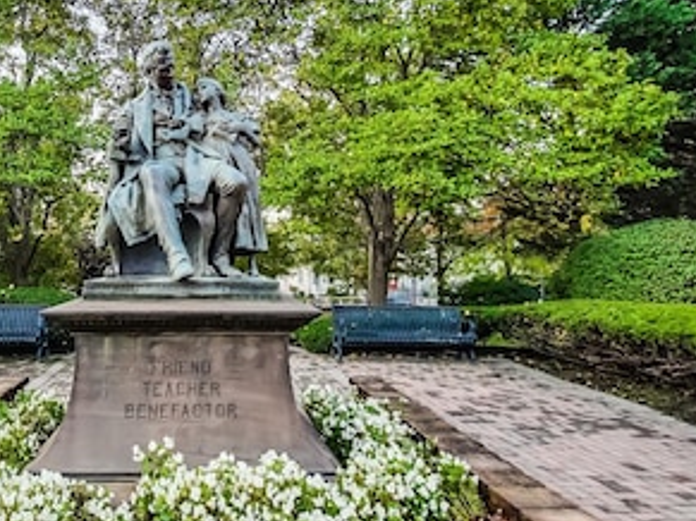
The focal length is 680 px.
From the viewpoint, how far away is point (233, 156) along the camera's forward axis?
4.39 m

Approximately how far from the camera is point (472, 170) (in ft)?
39.2

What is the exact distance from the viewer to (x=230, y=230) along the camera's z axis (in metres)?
4.33

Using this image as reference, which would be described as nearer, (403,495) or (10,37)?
(403,495)

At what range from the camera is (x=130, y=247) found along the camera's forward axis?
4.20 m

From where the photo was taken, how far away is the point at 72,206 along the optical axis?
1370 cm

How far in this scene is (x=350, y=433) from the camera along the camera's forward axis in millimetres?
4839

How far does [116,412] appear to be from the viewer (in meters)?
3.76

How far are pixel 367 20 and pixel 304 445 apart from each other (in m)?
10.2

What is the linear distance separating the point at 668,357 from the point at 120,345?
680 centimetres

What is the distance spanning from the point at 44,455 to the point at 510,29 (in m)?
11.6

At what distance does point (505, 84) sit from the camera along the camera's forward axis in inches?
464

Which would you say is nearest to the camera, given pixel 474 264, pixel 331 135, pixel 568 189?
pixel 331 135

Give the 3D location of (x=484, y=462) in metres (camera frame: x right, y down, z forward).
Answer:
(0.75, 1.19, 4.59)

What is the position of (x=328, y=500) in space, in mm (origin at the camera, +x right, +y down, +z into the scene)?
(-125, 1071, 3279)

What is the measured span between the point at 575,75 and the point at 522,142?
138 cm

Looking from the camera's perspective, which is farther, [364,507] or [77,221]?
[77,221]

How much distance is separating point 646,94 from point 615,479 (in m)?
9.00

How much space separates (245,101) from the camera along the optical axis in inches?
585

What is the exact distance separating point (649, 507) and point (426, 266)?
55.4ft

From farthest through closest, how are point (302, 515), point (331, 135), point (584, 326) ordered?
1. point (331, 135)
2. point (584, 326)
3. point (302, 515)

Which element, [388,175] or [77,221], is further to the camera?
[77,221]

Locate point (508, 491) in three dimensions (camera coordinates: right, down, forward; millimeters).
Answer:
(773, 1189, 4057)
